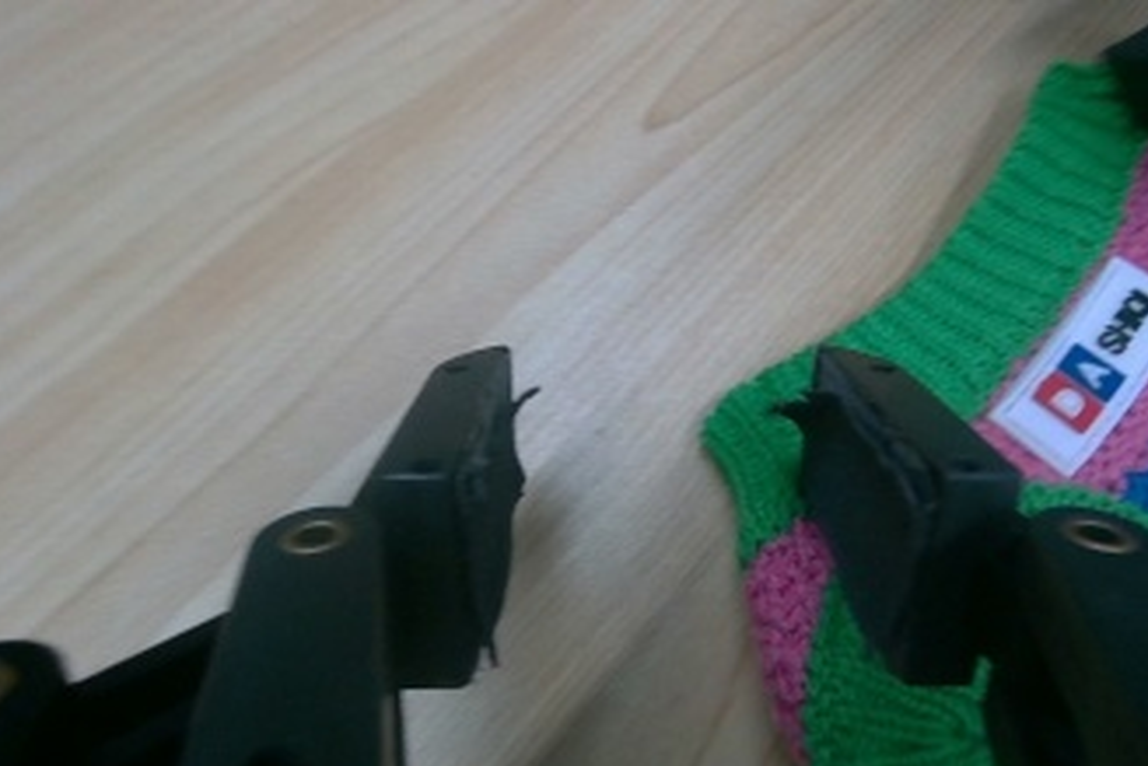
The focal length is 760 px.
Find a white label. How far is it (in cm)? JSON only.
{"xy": [1069, 396], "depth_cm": 11.5}
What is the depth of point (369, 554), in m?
0.068
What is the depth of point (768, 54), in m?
0.157
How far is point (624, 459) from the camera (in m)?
0.119
